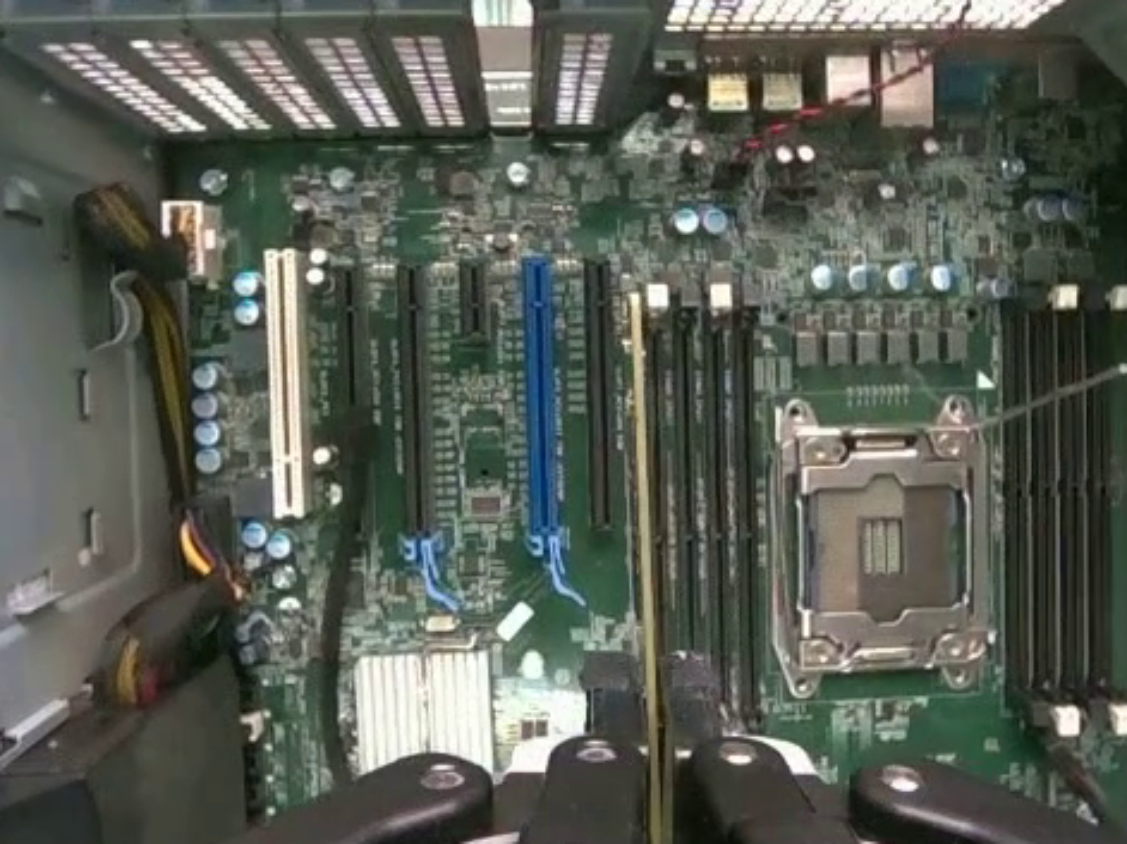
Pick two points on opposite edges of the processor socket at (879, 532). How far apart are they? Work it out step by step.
True span ≈ 8.3 cm
Opposite edges: (878, 430), (881, 671)
Span in pixels = √((881 − 878)² + (671 − 430)²) = 241 px
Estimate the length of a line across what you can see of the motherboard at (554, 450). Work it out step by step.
True span ≈ 31.9 cm
Opposite edges: (198, 459), (1126, 438)
Span in pixels = √((1126 − 198)² + (459 − 438)²) = 928 px
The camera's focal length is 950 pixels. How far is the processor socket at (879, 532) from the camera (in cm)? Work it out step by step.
Distance = focal length × true span / span in pixels = 950 × 8.3 / 241 = 32.7 cm
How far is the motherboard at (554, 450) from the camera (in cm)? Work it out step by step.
Distance = focal length × true span / span in pixels = 950 × 31.9 / 928 = 32.7 cm
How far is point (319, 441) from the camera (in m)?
0.314
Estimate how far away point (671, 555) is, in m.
0.321
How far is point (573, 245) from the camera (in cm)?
31.9
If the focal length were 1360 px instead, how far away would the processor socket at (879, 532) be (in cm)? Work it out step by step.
Distance = focal length × true span / span in pixels = 1360 × 8.3 / 241 = 46.8 cm
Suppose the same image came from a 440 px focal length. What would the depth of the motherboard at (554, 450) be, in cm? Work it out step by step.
Distance = focal length × true span / span in pixels = 440 × 31.9 / 928 = 15.1 cm
